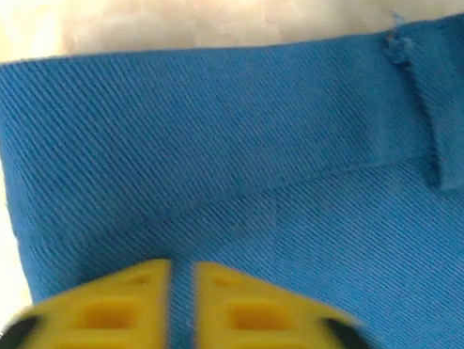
Is the blue fabric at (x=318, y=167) further left than the gripper is? -> No
